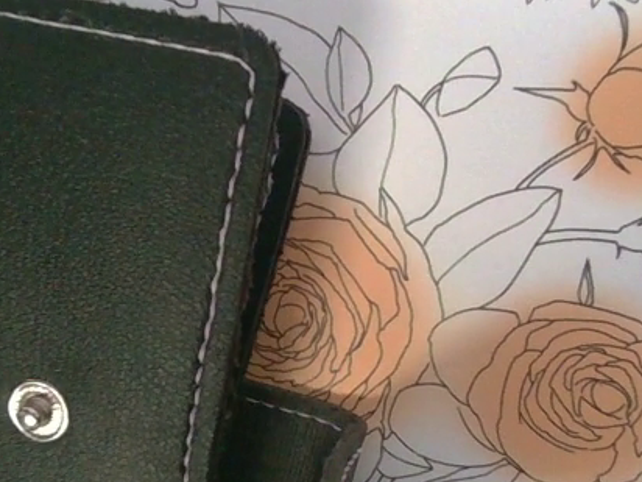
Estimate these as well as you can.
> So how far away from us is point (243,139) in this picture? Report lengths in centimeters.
Approximately 7.7 cm.
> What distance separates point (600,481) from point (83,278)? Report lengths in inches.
Looks like 2.9 in.
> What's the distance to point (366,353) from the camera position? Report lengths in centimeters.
It's 9.5 cm away.
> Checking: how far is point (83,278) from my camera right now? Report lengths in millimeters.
Close to 84 mm.
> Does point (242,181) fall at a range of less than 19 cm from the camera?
yes
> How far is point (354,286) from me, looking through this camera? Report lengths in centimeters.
Close to 9.5 cm.
